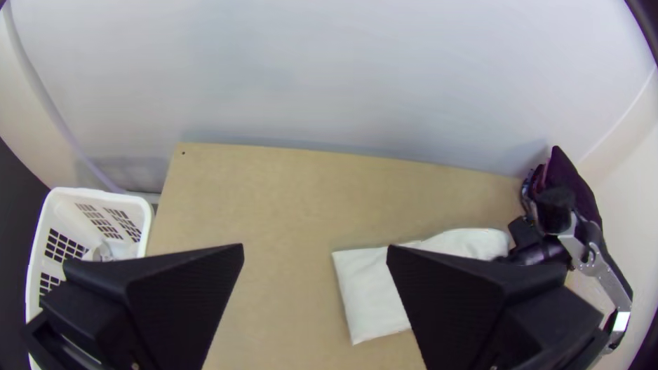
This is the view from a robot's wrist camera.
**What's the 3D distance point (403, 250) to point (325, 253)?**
Approximately 31.1 cm.

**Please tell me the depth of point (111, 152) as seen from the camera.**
The camera is 49.2 cm from point (111, 152).

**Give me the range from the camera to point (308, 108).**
About 45.6 cm from the camera.

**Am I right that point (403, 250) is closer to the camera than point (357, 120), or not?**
Yes.

